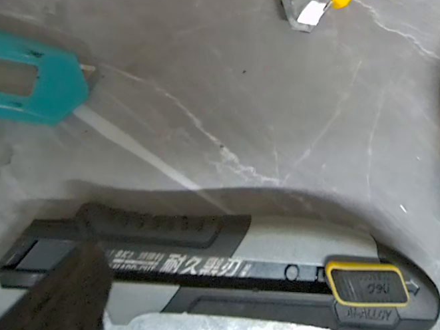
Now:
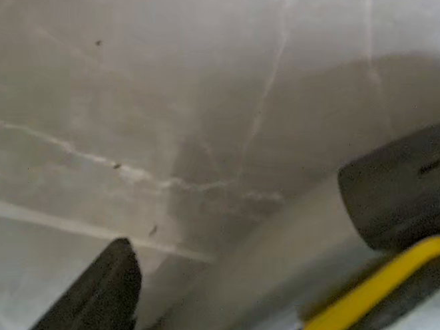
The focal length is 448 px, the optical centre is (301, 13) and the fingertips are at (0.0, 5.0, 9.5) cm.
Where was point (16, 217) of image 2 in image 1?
[139, 155]
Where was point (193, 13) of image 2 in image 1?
[300, 80]
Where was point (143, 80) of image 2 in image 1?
[259, 104]
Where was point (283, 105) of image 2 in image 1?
[323, 147]
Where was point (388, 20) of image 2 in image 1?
[383, 126]
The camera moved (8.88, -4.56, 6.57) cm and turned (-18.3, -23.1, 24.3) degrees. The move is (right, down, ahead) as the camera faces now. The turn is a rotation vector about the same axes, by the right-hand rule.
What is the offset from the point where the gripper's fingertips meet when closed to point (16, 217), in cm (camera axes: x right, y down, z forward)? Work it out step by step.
In image 1: (139, 155)
Lens distortion: small
Corrected for the turn = (139, 155) rotated by (18.3, 23.1, -24.3) degrees = (363, 19)
Parallax in x = 363 - 16 = 347 px
Pixels from centre = 363 - 301 = 62 px
Depth = (focal length * move right - pixels from centre * move ahead) / parallax = (448 * 8.88 - 62 * 6.57) / 347 = (3978.24 - 407.34) / 347 = 3570.9 / 347 = 10.3 cm
Right of the camera: about -6.6 cm
Down from the camera: about 4.4 cm
Offset = (right, down, depth) - fingertips = (-6.6, 4.4, 10.3) - (0.0, 5.0, 9.5) = (-6.6, -0.6, 0.8) cm
If I closed now, would that point be between the fingertips? no
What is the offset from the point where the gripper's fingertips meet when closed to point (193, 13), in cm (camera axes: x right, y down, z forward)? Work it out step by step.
In image 1: (300, 80)
Lens distortion: small
Corrected for the turn = (300, 80) rotated by (18.3, 23.1, -24.3) degrees = (487, -110)
Parallax in x = 487 - 193 = 294 px
Pixels from centre = 487 - 301 = 186 px
Depth = (focal length * move right - pixels from centre * move ahead) / parallax = (448 * 8.88 - 186 * 6.57) / 294 = (3978.24 - 1222.02) / 294 = 2756.22 / 294 = 9.4 cm
Right of the camera = (x - centre x) * depth / focal length = (193 - 301) * 9.4 / 448 = -2.3 cm
Down from the camera = (y - centre y) * depth / focal length = (13 - 13) * 9.4 / 448 = 0.0 cm
Offset = (right, down, depth) - fingertips = (-2.3, 0.0, 9.4) - (0.0, 5.0, 9.5) = (-2.3, -5.0, -0.1) cm
If I closed now, would that point be between the fingertips? no
